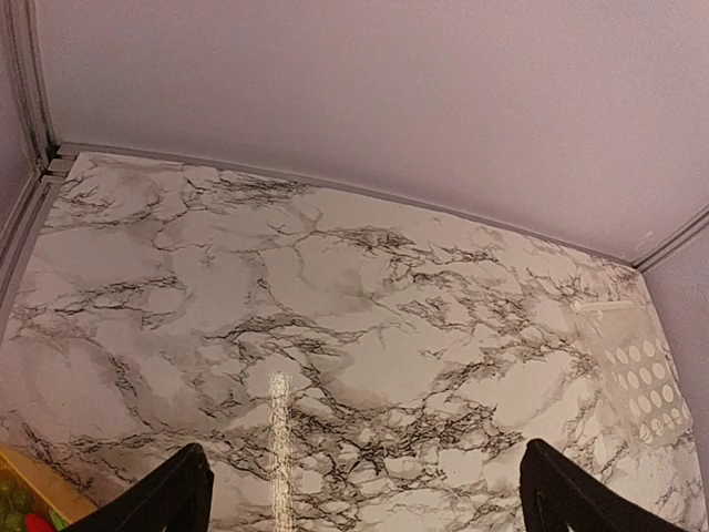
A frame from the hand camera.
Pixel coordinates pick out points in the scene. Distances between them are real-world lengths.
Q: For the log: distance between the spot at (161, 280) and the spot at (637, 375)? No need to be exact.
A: 0.74 m
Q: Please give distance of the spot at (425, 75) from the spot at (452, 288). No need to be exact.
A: 0.26 m
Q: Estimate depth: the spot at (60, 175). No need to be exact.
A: 0.33 m
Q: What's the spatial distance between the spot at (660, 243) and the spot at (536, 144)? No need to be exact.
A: 0.54 m
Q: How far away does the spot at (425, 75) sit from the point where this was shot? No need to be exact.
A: 0.37 m
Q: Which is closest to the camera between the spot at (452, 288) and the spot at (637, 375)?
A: the spot at (452, 288)
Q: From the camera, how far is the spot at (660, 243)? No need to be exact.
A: 0.70 m
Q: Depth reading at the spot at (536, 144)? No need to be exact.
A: 0.46 m
